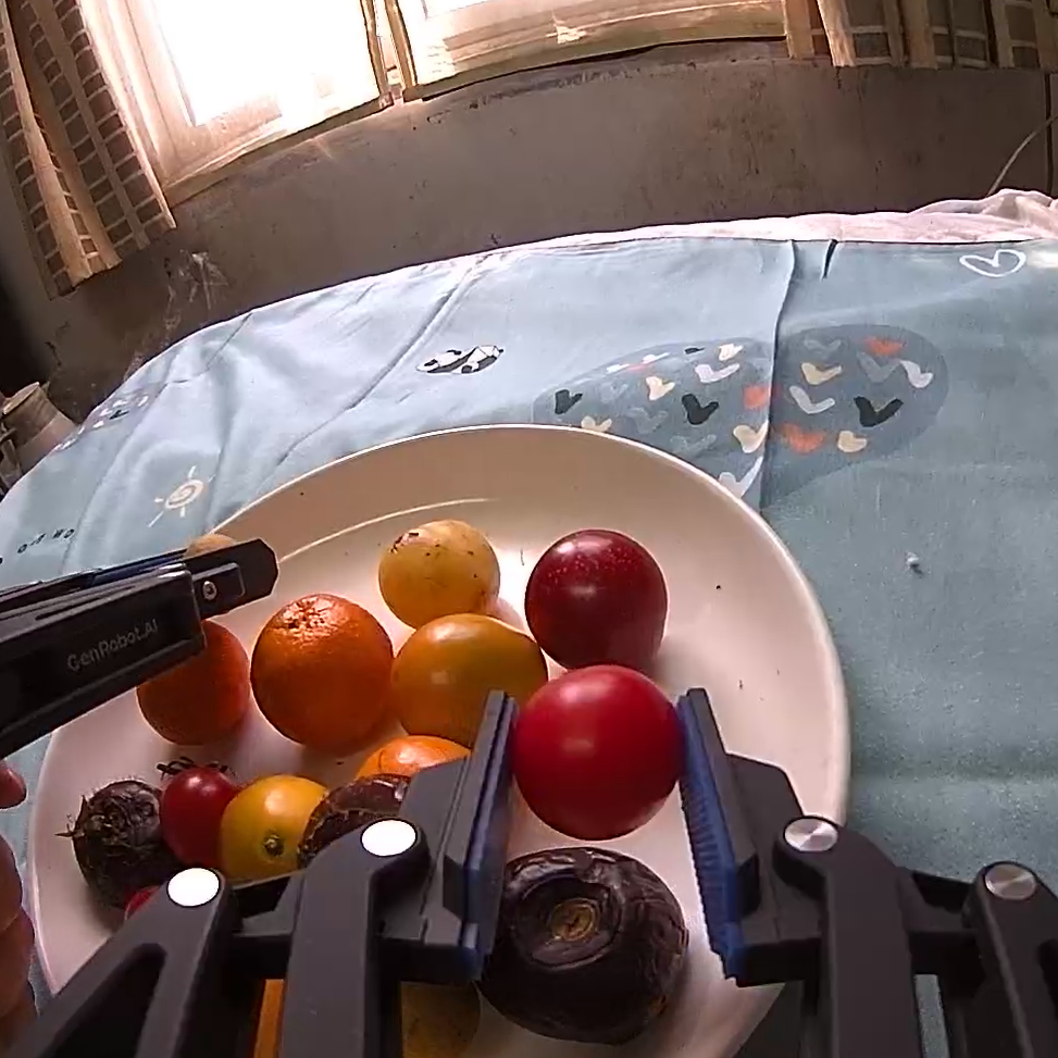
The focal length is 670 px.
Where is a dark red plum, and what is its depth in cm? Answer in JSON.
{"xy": [596, 598], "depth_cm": 17.3}
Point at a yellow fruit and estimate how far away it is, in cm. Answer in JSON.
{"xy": [438, 573], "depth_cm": 19.5}
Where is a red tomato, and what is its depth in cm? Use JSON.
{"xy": [596, 752], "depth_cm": 10.5}
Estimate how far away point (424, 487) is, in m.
0.252
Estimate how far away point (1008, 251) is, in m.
0.321
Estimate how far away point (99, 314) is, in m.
1.051
